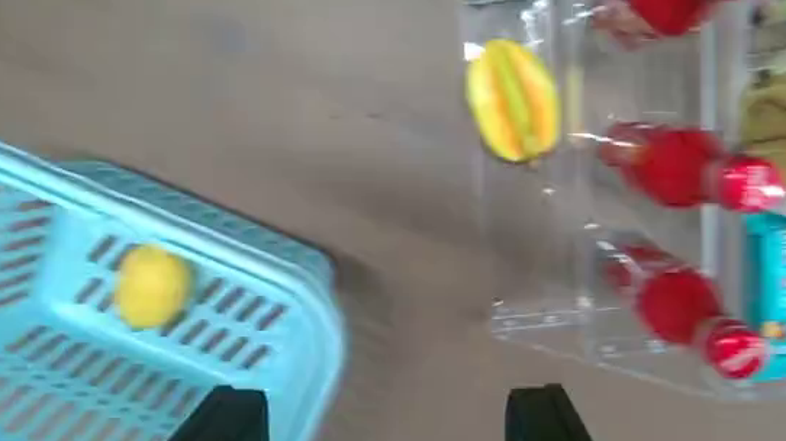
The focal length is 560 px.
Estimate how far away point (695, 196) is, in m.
0.308
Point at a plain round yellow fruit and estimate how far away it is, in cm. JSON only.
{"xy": [155, 279], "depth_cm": 48.8}
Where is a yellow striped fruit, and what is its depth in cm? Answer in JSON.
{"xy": [514, 102], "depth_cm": 45.0}
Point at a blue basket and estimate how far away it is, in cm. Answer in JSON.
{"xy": [71, 396], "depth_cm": 47.2}
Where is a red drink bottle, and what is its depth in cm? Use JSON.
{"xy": [680, 167], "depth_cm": 31.3}
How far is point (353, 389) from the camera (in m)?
0.570
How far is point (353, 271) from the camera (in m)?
0.546
